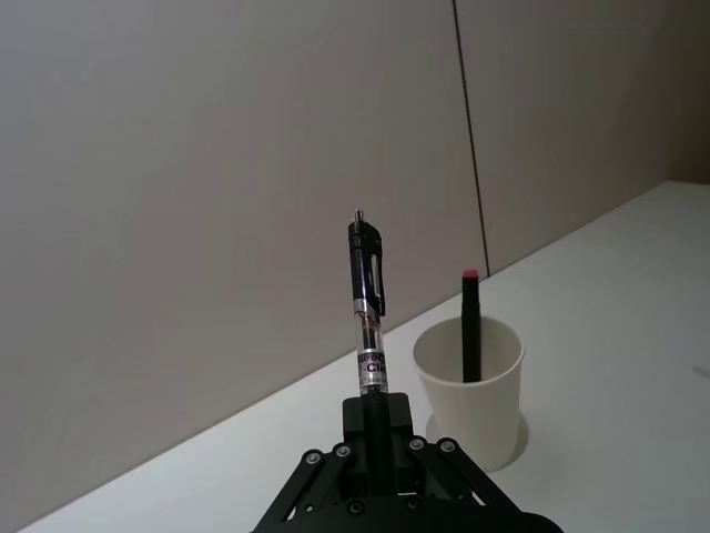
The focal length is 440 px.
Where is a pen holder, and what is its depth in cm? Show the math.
Location: (477, 413)
Endpoints: (426, 390), (518, 396)
Span in the image = √((518 − 426)² + (396 − 390)²) = 92 px
Real span ≈ 7.1 cm
Depth = focal length × real span / span in the image = 440 × 7.1 / 92 = 34.0 cm
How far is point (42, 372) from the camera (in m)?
0.42
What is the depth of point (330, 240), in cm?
53.1
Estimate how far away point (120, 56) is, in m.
0.38
